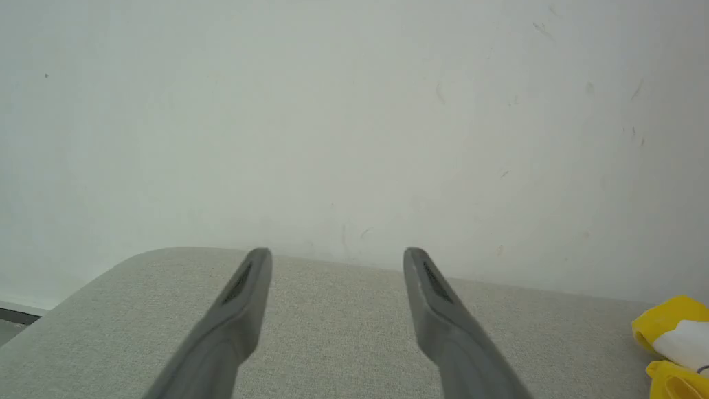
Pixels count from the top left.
> Say the depth of the spot at pixel (x=533, y=196). (Unit: centimetres) Return JSON.
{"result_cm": 52.6}
> In this image, is the spot at pixel (x=262, y=76) over 30 cm away from the camera? Return JSON.
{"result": true}
> Can you tell how far the spot at pixel (x=233, y=1) is from the camera in centimetres? Return JSON.
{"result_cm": 47.7}
> Is the spot at pixel (x=648, y=245) further back in the scene than the spot at pixel (x=562, y=330)? Return JSON.
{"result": true}
> Estimate how far from the lens the spot at pixel (x=376, y=290) is. (Unit: centimetres) Return JSON.
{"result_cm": 40.4}
> What's the length of the vector from the spot at pixel (x=262, y=76) to the spot at pixel (x=376, y=290) in centimetres? Return JSON.
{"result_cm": 35.2}
> From the camera's point of view, is the spot at pixel (x=294, y=207) more than 28 cm away? Return JSON.
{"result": true}
